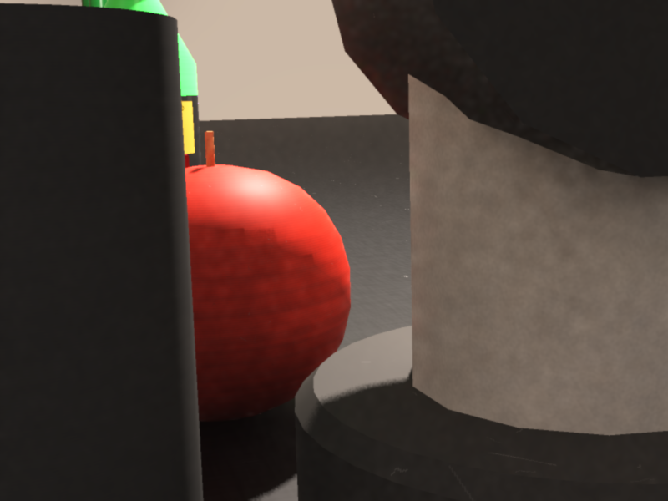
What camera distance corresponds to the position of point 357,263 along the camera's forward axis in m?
0.526

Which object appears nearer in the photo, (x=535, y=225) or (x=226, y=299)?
(x=535, y=225)

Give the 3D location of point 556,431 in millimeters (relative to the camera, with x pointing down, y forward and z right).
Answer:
(32, 161, 39)

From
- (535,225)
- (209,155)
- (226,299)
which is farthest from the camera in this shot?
(209,155)

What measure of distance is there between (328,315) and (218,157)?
134.5cm

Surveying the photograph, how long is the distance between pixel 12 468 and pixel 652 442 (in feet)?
0.341

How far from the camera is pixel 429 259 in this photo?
0.176 metres

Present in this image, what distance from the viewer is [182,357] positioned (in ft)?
0.539

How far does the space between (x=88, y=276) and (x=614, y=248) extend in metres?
0.086

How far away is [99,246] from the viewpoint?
0.473 feet

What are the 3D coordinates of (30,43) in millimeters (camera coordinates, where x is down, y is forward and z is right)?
(-30, 134, -44)

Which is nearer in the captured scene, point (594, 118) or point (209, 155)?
point (594, 118)

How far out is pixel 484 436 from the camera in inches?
6.27

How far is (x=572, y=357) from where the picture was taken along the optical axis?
158 millimetres

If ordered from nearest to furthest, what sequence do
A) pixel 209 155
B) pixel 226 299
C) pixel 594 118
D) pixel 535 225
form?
1. pixel 594 118
2. pixel 535 225
3. pixel 226 299
4. pixel 209 155

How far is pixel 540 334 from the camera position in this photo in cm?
15.9

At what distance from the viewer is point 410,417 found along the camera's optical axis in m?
0.169

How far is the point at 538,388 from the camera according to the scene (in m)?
0.161

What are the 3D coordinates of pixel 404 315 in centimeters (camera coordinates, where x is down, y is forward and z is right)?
(2.8, 39.8, 3.1)

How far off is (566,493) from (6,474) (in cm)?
8.6

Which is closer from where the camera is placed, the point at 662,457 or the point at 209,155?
the point at 662,457

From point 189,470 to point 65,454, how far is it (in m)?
0.029

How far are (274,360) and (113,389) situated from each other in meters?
0.099
